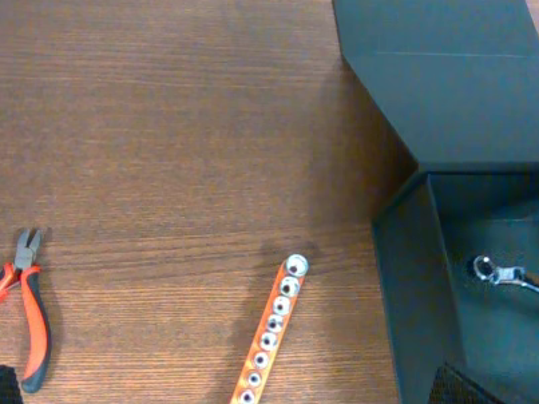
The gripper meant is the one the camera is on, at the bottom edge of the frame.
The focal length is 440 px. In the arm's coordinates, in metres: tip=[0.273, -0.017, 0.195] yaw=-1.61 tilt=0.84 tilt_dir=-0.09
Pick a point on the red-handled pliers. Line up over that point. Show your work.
Red-handled pliers: at (20, 272)
Where the gripper would land: (207, 399)
Offset right in the picture ≈ -0.131 m
Offset up in the picture ≈ 0.080 m
Picture right, in the arm's axes = (cos(yaw), sin(yaw)) = (cos(-1.61), sin(-1.61)) = (-0.039, -0.999)
Picture up, in the arm's axes = (-sin(yaw), cos(yaw)) = (0.999, -0.039)
Move = offset right × picture right + offset up × picture up = -0.131 × (-0.039, -0.999) + 0.080 × (0.999, -0.039) = (0.085, 0.128) m
Goal = tip + move = (0.273, -0.017) + (0.085, 0.128) = (0.358, 0.111) m
Length of the move = √(0.085² + 0.128²) = 0.154 m
Lined up before the move (within 0.02 m)? 0.154 ≥ 0.02, so no
